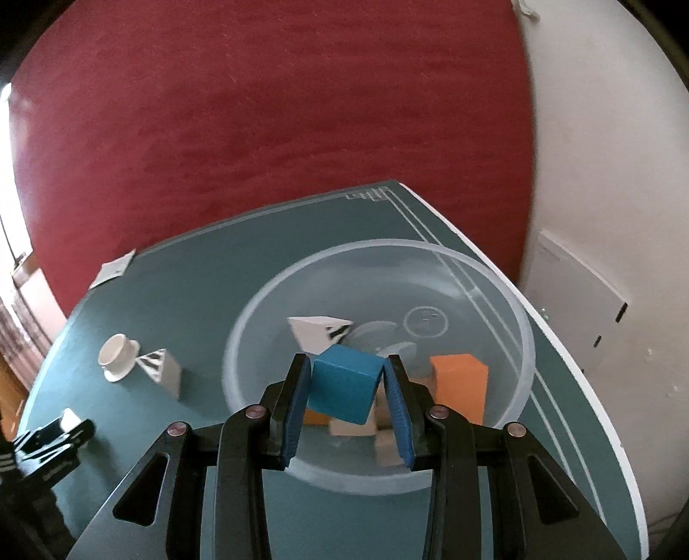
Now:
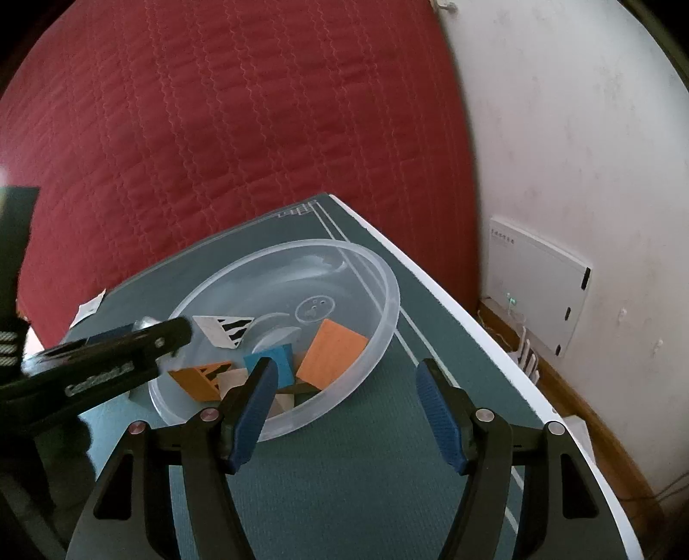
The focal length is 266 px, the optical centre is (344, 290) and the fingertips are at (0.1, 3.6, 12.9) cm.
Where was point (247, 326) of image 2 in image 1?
[346, 333]
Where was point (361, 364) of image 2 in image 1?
[517, 406]
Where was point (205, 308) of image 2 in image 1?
[292, 301]
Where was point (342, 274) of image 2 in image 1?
[451, 286]
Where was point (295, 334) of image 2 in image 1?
[410, 350]
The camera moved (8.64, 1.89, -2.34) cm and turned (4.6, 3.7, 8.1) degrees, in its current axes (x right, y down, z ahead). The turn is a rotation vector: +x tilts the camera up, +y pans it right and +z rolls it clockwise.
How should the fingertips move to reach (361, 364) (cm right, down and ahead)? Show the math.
In image 1: (517, 406)
Lens distortion: too large to triangulate
Estimated depth: about 13.9 cm
Right of the camera = (x - centre x) * depth / focal length = (361 - 344) * 13.9 / 266 = 0.9 cm
Down from the camera = (y - centre y) * depth / focal length = (364 - 290) * 13.9 / 266 = 3.9 cm
From the fingertips = (right, down, depth) - fingertips = (0.9, 3.9, 13.9) - (0.1, 3.6, 12.9) = (0.8, 0.3, 1.0) cm
Between the fingers? maybe
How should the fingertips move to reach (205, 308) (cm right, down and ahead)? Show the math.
In image 1: (292, 301)
Lens distortion: too large to triangulate
Estimated depth: about 25.5 cm
Right of the camera: about -14.8 cm
Down from the camera: about 1.9 cm
From the fingertips = (right, down, depth) - fingertips = (-14.8, 1.9, 25.5) - (0.1, 3.6, 12.9) = (-14.9, -1.7, 12.6) cm
Between the fingers? no
